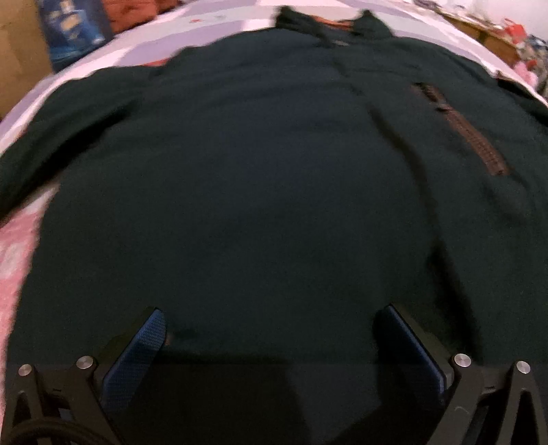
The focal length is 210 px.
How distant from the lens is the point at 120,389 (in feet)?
0.162

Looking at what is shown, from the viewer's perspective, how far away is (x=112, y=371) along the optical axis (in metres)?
0.049

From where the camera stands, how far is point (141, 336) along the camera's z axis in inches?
2.82
